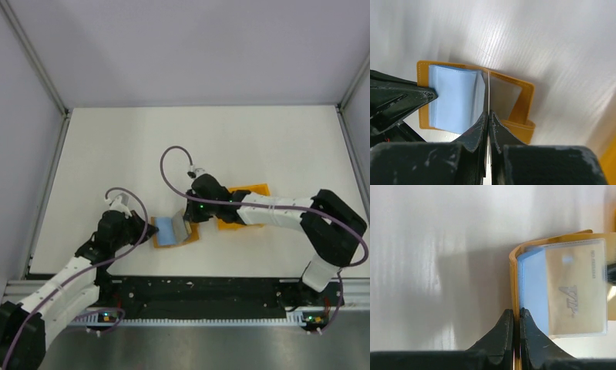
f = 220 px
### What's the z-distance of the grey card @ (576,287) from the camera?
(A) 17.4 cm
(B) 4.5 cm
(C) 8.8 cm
A

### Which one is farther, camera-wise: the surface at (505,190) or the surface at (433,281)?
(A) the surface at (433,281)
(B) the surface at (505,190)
B

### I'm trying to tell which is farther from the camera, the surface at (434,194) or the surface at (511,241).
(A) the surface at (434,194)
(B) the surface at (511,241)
B

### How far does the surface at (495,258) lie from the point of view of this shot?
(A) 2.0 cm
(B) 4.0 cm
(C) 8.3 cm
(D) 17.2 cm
D

